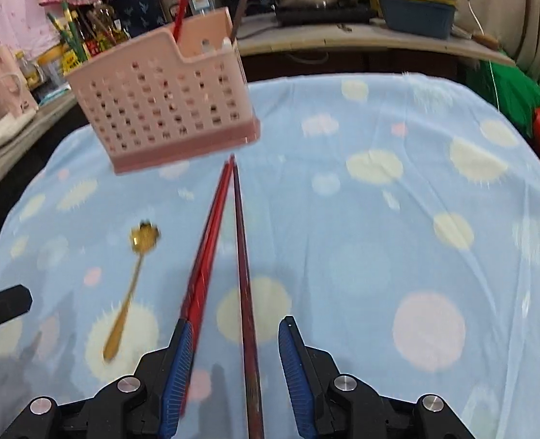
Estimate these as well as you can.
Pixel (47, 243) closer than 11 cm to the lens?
no
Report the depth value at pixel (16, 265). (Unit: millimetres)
251 mm
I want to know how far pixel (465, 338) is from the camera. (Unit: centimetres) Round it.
13 cm
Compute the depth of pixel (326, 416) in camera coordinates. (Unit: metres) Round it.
0.07 m
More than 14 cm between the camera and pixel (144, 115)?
yes
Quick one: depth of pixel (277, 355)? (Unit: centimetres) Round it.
15 cm
